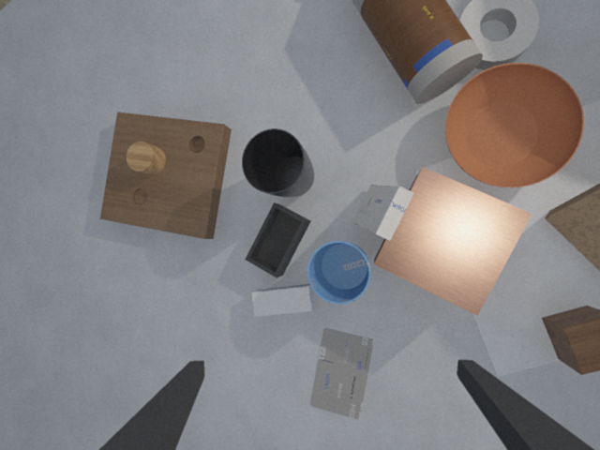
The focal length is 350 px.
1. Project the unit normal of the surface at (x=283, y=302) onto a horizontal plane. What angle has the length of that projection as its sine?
0°
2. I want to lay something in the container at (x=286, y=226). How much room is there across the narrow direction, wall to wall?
32 millimeters
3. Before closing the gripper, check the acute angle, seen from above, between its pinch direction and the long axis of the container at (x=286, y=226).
62°
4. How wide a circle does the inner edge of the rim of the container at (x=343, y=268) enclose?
53 millimeters
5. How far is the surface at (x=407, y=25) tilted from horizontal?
26°
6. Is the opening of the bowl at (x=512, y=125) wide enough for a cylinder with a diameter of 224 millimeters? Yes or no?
no
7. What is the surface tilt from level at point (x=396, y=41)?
53°
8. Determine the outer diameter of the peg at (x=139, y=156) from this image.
33 millimeters
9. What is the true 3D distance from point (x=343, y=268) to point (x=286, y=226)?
77 millimeters
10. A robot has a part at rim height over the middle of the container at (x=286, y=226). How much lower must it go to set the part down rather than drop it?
22 millimeters
